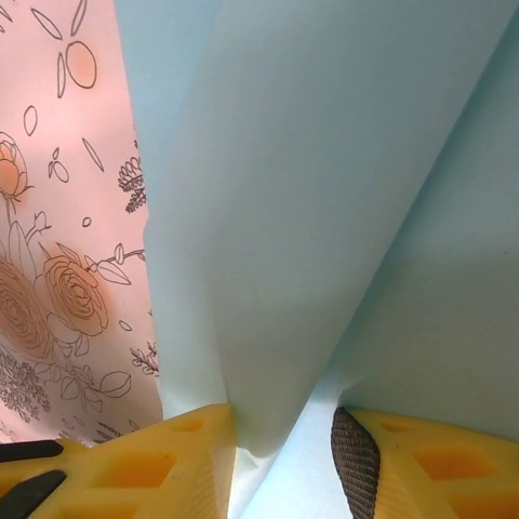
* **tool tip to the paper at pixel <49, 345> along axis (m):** 0.049
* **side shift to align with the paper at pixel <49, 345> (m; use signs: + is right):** -0.084
